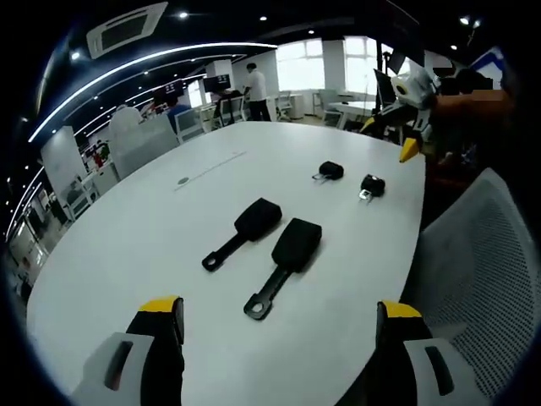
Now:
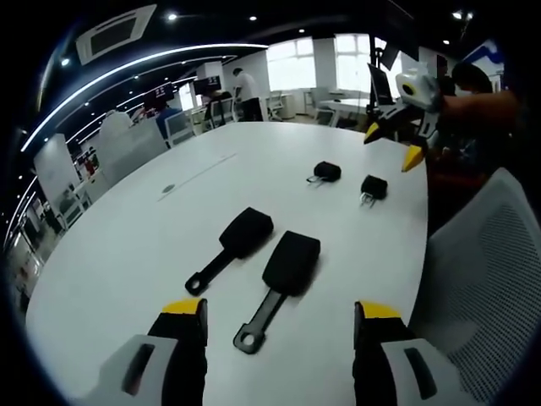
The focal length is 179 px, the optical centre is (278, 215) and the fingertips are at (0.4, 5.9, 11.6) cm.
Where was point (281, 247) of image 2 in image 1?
[287, 231]
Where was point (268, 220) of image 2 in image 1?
[277, 209]
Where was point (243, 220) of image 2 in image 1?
[255, 208]
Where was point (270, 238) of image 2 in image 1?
[278, 225]
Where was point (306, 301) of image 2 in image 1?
[308, 277]
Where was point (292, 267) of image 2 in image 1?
[297, 246]
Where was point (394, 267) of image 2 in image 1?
[386, 255]
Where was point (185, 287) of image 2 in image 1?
[202, 264]
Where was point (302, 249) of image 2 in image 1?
[306, 233]
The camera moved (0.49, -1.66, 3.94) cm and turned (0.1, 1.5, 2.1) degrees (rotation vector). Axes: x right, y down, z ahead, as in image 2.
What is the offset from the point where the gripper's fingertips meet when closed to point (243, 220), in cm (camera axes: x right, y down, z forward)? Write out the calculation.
In image 1: (255, 208)
Lens distortion: small
Corrected for the turn = (255, 208) rotated by (-0.1, -1.5, -2.1) degrees = (250, 209)
Parallax in y = 209 - 220 = -11 px
Pixels from centre = 209 - 215 = -6 px
Depth = (focal length * move down - pixels from centre * move ahead) / parallax = (179 * (-1.66) - (-6) * 3.94) / (-11) = (-297.14 - (-23.64)) / (-11) = -273.5 / (-11) = 24.9 cm
Right of the camera ≈ -5.0 cm
Down from the camera ≈ 0.7 cm
From the fingertips = (right, down, depth) - fingertips = (-5.0, 0.7, 24.9) - (0.4, 5.9, 11.6) = (-5.4, -5.2, 13.3) cm
Would closing now pinch that exact spot? no
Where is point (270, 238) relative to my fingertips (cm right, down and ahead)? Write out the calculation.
In image 1: (278, 225)
Lens distortion: small
Corrected for the turn = (278, 225) rotated by (-0.1, -1.5, -2.1) degrees = (274, 225)
Parallax in y = 225 - 238 = -13 px
Pixels from centre = 225 - 215 = 10 px
Depth = (focal length * move down - pixels from centre * move ahead) / parallax = (179 * (-1.66) - 10 * 3.94) / (-13) = (-297.14 - 39.4) / (-13) = -336.54 / (-13) = 25.9 cm
Right of the camera ≈ -1.3 cm
Down from the camera ≈ 3.4 cm
From the fingertips = (right, down, depth) - fingertips = (-1.3, 3.4, 25.9) - (0.4, 5.9, 11.6) = (-1.7, -2.5, 14.3) cm
Would closing now pinch that exact spot? no
